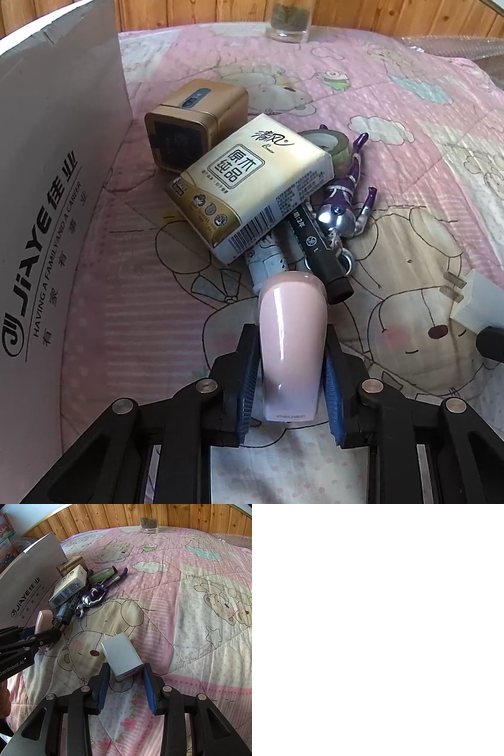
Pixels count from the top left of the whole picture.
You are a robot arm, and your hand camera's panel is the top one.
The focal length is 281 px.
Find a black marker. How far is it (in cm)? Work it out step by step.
Position in the image: (319, 250)
Edge pixels: (306, 262), (330, 248)
Span in pixels = √((330 − 306)² + (262 − 248)²) = 28 px
Physical span ≈ 1.3 cm
Distance = focal length × physical span ÷ span in pixels = 281 × 1.3 ÷ 28 = 13.0 cm
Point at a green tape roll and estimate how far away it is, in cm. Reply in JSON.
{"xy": [329, 143], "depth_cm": 17.8}
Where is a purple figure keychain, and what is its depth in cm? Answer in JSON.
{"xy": [345, 200], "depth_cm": 15.8}
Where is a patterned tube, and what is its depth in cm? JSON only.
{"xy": [267, 261], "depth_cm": 13.8}
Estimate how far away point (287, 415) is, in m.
0.100
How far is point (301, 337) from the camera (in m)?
0.092
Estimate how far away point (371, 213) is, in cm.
17.5
